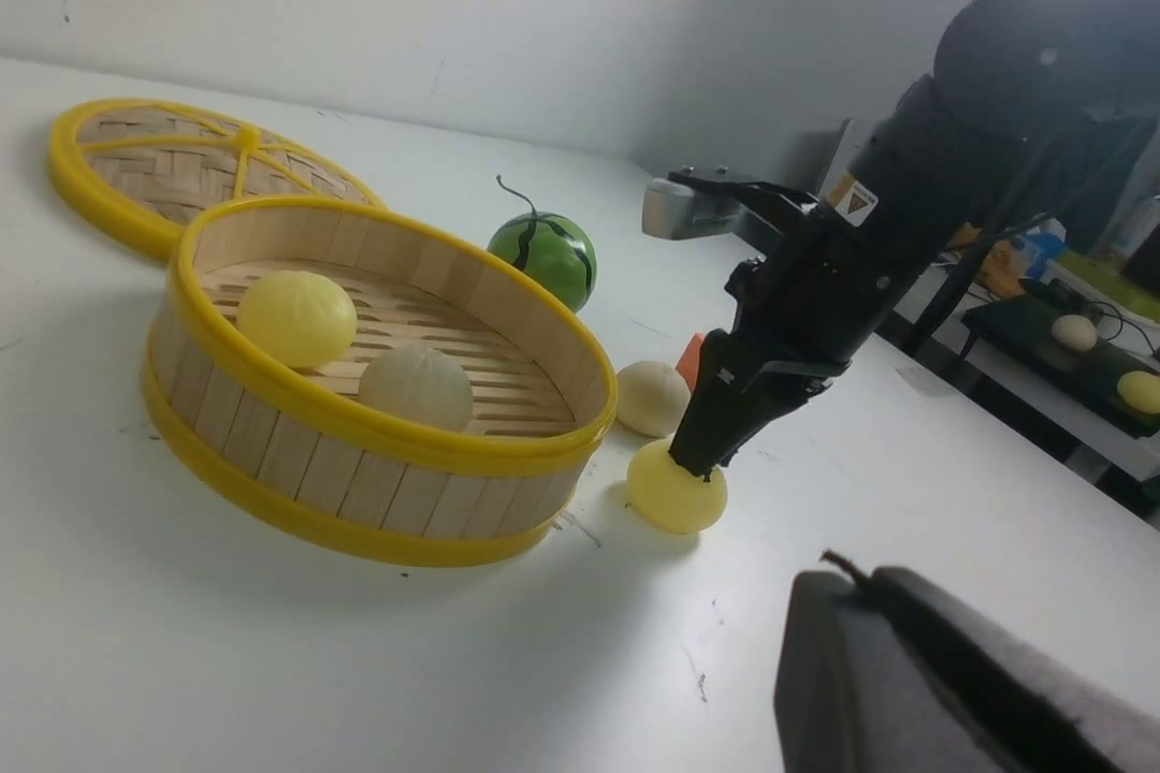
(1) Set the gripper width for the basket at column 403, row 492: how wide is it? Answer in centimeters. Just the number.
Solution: 19.9
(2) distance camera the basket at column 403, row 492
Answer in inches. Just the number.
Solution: 15.6
